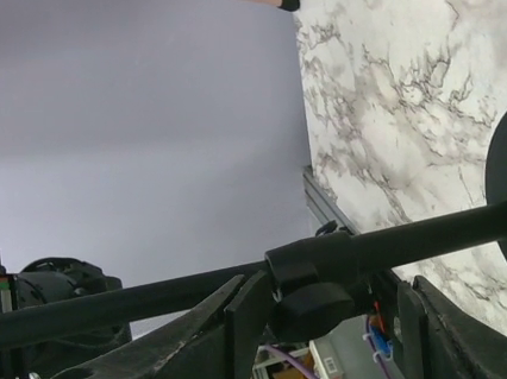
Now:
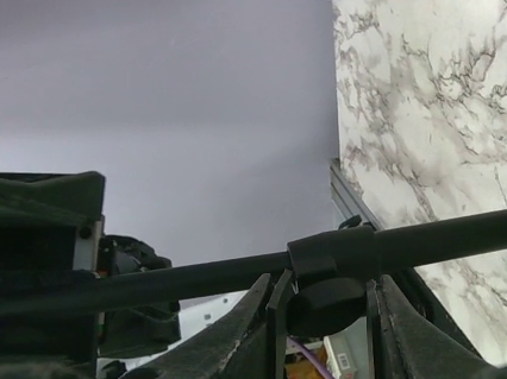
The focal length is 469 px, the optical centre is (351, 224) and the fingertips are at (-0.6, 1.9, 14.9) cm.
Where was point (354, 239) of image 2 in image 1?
[332, 244]
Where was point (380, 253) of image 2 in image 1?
[358, 257]
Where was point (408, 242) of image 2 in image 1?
[385, 245]
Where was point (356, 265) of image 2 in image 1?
[336, 270]
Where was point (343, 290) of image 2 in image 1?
[325, 294]
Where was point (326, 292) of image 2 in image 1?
[309, 298]
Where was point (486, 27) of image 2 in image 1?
[440, 36]
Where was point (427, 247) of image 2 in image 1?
[403, 248]
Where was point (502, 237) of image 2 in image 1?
[471, 235]
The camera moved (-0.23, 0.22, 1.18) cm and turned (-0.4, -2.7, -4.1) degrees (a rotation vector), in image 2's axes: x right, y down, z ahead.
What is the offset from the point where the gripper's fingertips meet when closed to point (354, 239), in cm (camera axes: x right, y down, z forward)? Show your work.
In image 1: (332, 244)
Lens distortion: small
Without the rotation = (332, 244) rotated by (0.4, 2.7, 4.1) degrees = (353, 240)
Disparity in x = 353 - 354 = -1 px, too small to triangulate
Estimated depth ~ 16.3 cm
Right of the camera = (x - centre x) * depth / focal length = (354 - 351) * 16.3 / 469 = 0.1 cm
Down from the camera = (y - centre y) * depth / focal length = (239 - 224) * 16.3 / 469 = 0.5 cm
Offset = (right, down, depth) - fingertips = (0.1, 0.5, 16.3) - (-0.6, 1.9, 14.9) = (0.7, -1.4, 1.4) cm
Between the fingers? no
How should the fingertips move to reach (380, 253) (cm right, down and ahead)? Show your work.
In image 1: (358, 257)
Lens distortion: small
Without the rotation = (358, 257) rotated by (0.4, 2.7, 4.1) degrees = (378, 255)
Disparity in x = 378 - 380 = -2 px, too small to triangulate
Estimated depth ~ 16.2 cm
Right of the camera = (x - centre x) * depth / focal length = (380 - 351) * 16.2 / 469 = 1.0 cm
Down from the camera = (y - centre y) * depth / focal length = (253 - 224) * 16.2 / 469 = 1.0 cm
Offset = (right, down, depth) - fingertips = (1.0, 1.0, 16.2) - (-0.6, 1.9, 14.9) = (1.6, -0.9, 1.3) cm
Between the fingers? no
